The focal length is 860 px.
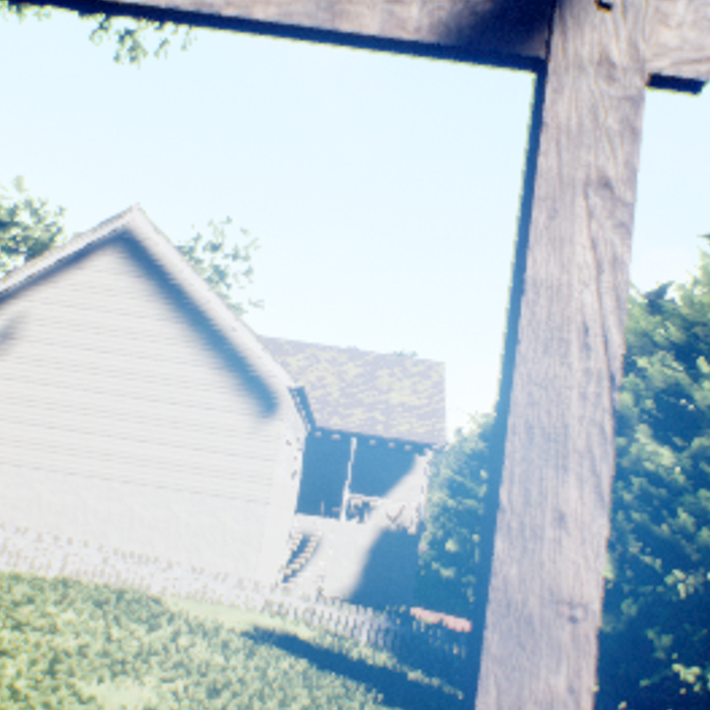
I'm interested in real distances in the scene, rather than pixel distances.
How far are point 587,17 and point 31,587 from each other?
1889 centimetres

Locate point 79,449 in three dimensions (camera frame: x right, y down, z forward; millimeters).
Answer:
(-7653, 2627, 23992)

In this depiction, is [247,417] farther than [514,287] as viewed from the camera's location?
Yes

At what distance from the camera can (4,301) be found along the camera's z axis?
24.9 meters

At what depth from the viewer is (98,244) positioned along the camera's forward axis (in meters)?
25.2

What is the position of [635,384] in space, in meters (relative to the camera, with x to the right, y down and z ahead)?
(7.72, 0.82, 23.76)

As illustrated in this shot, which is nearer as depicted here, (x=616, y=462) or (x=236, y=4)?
(x=236, y=4)

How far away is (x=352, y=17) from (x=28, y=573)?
21.9 m

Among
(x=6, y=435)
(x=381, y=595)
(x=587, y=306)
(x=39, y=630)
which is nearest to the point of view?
(x=587, y=306)

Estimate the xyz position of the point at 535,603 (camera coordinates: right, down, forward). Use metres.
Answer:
(0.26, 0.36, 1.24)

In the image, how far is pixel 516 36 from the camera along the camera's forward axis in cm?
148

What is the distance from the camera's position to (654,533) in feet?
56.7

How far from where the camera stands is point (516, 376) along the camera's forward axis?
4.29 feet

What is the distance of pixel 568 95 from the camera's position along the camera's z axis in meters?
1.40

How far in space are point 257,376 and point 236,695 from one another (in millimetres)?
12993

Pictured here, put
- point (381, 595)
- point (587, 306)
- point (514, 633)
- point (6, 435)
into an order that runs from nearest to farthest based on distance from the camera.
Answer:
point (514, 633) → point (587, 306) → point (6, 435) → point (381, 595)

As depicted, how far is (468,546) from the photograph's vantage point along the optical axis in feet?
146

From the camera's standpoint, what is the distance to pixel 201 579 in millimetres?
21312

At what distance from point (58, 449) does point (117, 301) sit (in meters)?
4.50

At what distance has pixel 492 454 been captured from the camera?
140 centimetres

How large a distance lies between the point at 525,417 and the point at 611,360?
160mm

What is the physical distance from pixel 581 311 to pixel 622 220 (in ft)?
0.54
